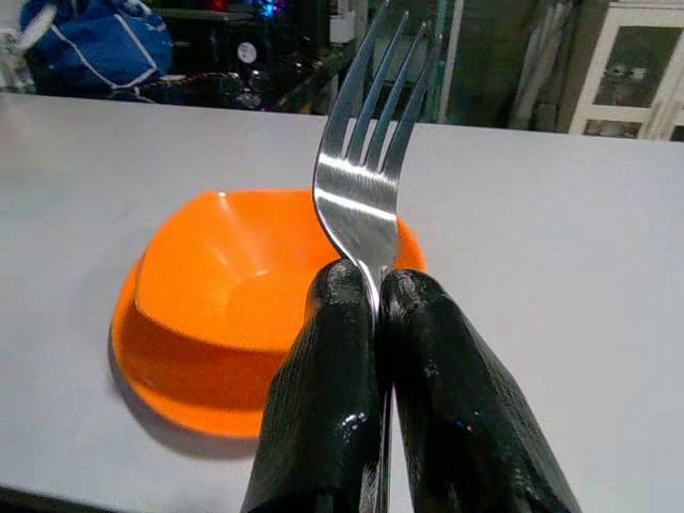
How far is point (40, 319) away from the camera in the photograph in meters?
0.29

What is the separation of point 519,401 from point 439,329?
15 millimetres

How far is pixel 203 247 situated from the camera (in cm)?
30.2

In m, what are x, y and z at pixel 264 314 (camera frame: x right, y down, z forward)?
(-0.054, 0.041, 0.295)

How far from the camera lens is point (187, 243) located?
0.965ft

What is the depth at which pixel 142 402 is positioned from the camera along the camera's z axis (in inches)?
9.39

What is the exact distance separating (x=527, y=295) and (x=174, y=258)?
0.831 feet

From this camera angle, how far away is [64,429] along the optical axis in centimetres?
22.3

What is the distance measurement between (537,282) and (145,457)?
290mm

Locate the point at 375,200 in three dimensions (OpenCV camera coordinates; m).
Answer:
(0.009, -0.015, 0.123)

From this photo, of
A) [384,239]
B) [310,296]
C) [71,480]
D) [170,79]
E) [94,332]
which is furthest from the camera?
[170,79]

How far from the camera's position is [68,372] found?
25.4cm

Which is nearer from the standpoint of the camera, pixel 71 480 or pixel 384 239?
pixel 384 239

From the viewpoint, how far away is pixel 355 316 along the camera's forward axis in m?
0.07

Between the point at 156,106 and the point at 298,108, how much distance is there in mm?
335

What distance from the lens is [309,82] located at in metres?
1.06

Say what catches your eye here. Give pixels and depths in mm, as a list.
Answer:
- shiny metal fork [370,171]: 124 mm

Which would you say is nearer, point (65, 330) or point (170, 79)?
point (65, 330)
